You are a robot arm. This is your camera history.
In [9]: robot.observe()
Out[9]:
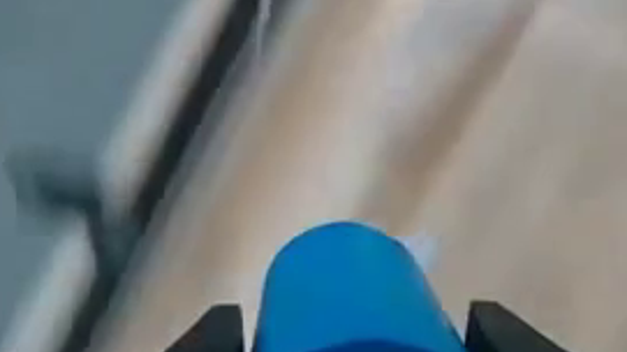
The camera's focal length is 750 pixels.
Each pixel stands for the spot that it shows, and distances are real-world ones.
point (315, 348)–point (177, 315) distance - 10.5 inches.
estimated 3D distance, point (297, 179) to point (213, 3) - 3.3 inches.
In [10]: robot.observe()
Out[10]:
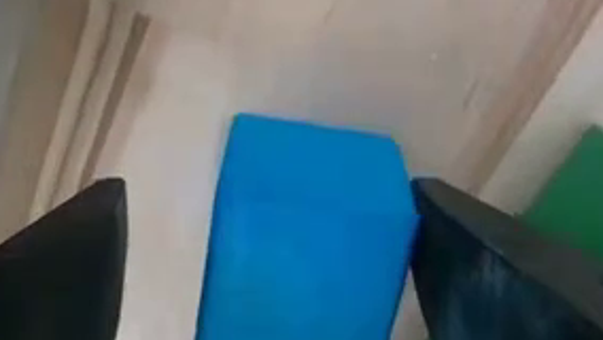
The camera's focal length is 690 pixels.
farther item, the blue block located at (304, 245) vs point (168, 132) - Point (168, 132).
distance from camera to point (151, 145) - 5.0 inches.
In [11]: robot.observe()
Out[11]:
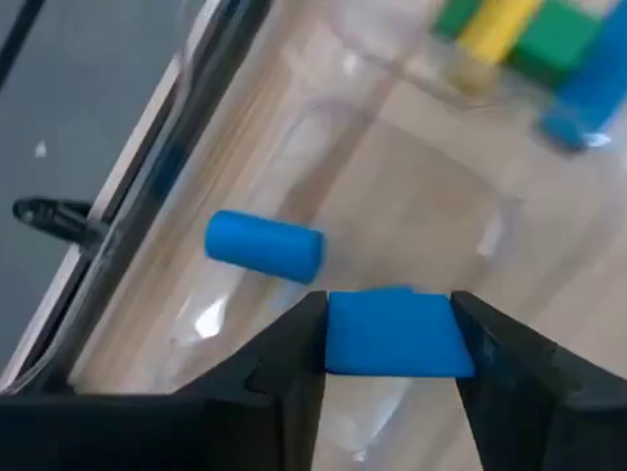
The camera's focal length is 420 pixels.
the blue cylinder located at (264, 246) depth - 9.4 inches.
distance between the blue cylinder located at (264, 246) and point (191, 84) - 4.6 inches.
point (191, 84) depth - 10.7 inches.
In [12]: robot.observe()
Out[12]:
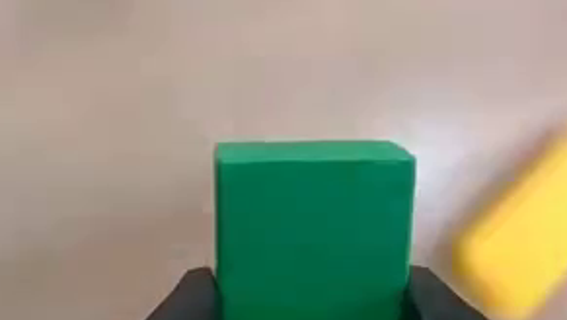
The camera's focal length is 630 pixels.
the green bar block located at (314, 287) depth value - 3.7 inches.
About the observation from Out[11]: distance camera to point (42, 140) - 58.5 inches.
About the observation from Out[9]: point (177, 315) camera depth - 13.0 inches.
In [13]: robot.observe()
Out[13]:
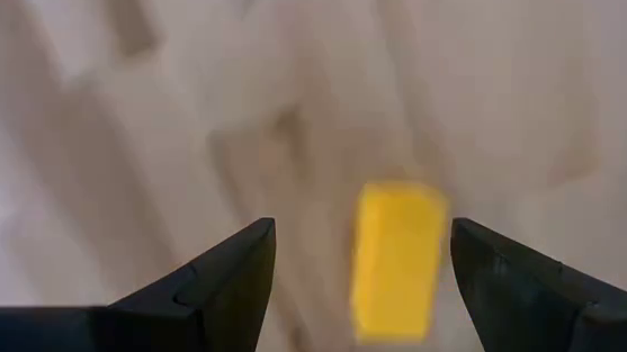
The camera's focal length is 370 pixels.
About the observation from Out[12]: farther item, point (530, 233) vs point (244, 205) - Point (530, 233).
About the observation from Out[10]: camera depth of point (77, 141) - 5.0 inches.
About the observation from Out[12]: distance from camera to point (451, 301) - 3.6 inches.
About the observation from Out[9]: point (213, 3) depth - 12.8 inches.
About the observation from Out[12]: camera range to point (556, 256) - 8.2 inches.
